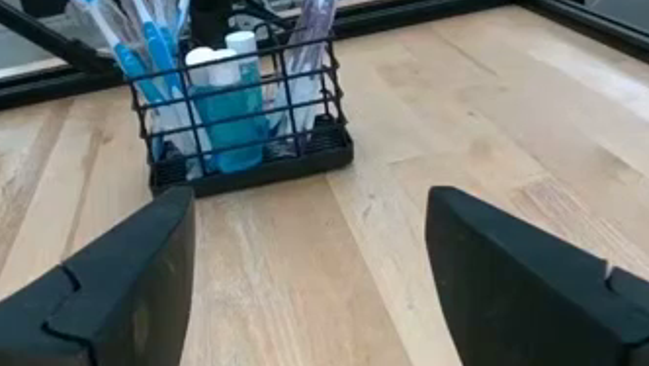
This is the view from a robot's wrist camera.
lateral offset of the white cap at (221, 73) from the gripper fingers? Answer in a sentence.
That's 0.031 m left.
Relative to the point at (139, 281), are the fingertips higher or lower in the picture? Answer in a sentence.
In the picture, the fingertips appear higher than the point at (139, 281).
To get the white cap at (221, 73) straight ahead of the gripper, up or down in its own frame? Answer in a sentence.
You'd move down.
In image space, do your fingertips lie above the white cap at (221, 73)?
No.
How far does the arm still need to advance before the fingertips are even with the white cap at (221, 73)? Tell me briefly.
Close to 0.331 m.
